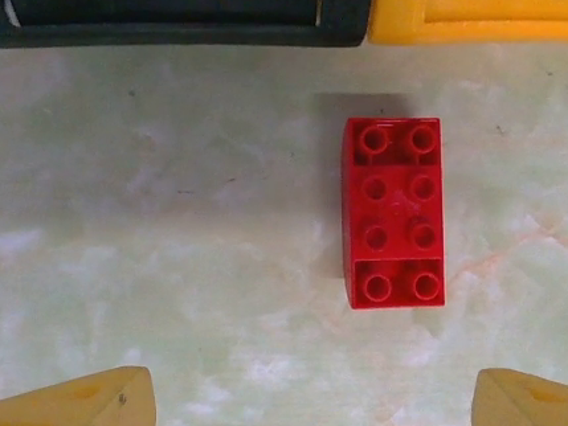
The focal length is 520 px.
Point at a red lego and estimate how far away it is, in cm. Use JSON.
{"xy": [395, 211], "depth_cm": 17.2}
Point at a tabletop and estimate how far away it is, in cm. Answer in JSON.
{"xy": [122, 226], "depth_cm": 18.5}
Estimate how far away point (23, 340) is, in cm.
18.1
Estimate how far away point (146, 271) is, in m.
0.185
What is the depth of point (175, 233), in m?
0.186
